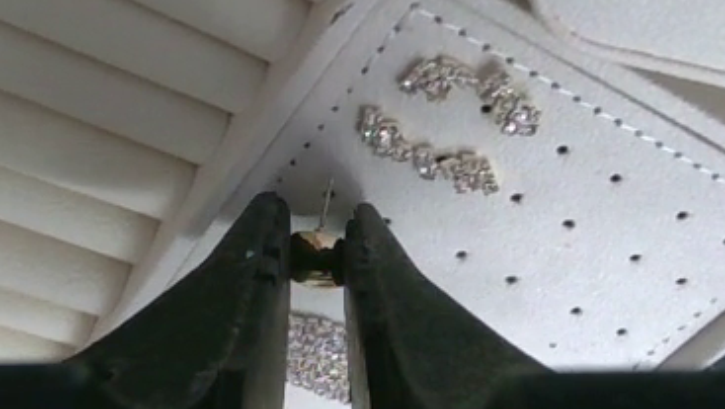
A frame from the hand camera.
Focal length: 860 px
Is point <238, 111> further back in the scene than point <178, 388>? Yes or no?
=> yes
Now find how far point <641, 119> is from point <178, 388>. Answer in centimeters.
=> About 9.6 cm.
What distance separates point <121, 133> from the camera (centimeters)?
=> Estimated at 14.2 cm.
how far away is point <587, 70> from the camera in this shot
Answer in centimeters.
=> It's roughly 13.2 cm from the lens.
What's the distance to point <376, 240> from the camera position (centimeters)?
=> About 11.9 cm from the camera.
